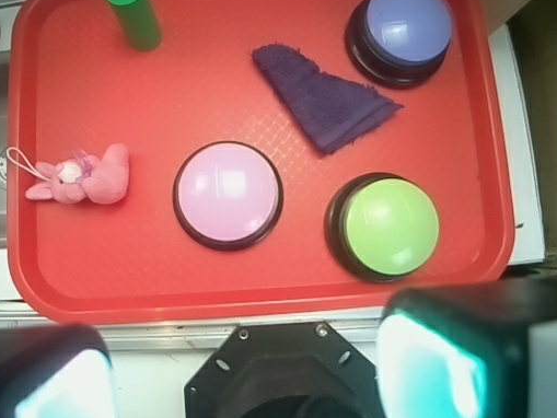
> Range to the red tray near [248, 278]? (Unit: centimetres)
28.1
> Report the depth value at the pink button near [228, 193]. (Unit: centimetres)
25.9
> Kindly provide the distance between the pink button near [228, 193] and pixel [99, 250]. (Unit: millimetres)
117
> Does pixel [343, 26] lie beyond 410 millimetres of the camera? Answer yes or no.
No.
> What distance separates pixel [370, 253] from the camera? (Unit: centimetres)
26.0
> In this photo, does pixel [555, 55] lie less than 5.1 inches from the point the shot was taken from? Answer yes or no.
No.
